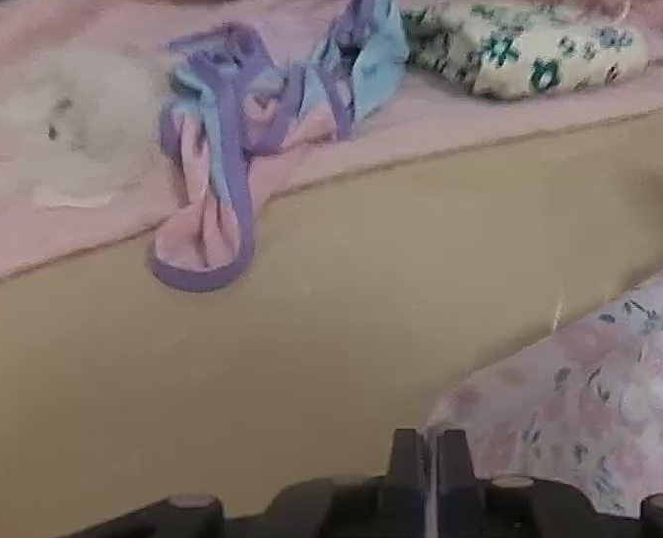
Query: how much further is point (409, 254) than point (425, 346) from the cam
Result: 2.2 inches
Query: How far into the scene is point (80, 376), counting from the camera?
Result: 11.9 inches
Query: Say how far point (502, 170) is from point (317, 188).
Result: 4.7 inches
